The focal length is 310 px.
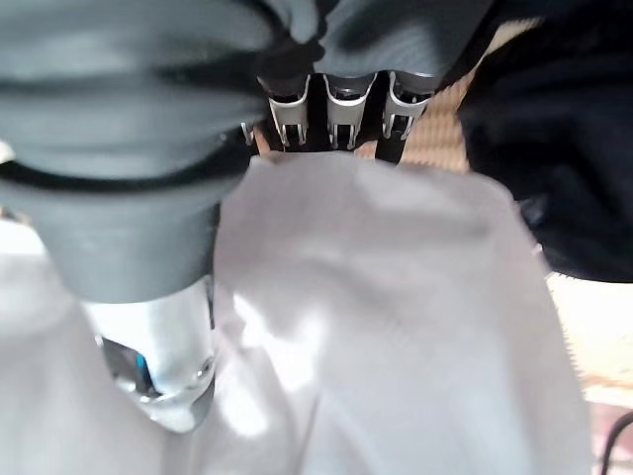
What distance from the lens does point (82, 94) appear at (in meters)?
0.04

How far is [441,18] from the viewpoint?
0.07 metres

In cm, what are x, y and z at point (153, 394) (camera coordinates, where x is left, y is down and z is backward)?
(3.5, 3.4, -7.4)

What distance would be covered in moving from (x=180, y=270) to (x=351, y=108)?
0.08 metres

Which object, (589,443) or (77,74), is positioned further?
(589,443)

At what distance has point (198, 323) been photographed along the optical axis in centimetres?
7.3

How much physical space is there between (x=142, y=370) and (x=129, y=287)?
22mm

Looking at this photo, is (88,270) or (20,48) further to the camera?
(88,270)

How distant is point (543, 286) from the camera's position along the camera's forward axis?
0.341 feet

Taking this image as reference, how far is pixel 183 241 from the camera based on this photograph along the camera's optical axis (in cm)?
6.1

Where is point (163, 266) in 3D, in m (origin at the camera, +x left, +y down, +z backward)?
(0.027, 0.003, -0.062)

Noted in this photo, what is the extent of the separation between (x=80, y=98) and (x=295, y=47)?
0.05 meters

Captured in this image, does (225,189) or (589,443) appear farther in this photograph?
(589,443)

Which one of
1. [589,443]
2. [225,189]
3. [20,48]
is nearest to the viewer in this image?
[20,48]

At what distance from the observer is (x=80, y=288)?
0.06m

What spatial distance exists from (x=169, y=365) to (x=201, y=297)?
0.058 ft

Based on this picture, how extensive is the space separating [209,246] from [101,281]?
0.02 metres

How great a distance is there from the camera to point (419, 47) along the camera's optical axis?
0.08 m

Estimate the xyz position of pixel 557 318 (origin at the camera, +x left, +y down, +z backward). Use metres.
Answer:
(-0.082, 0.021, -0.101)

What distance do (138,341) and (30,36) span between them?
56 millimetres

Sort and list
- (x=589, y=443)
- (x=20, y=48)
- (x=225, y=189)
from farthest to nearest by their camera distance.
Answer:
(x=589, y=443), (x=225, y=189), (x=20, y=48)

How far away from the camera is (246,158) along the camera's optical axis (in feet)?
0.21

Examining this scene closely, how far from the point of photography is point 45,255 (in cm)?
10.9
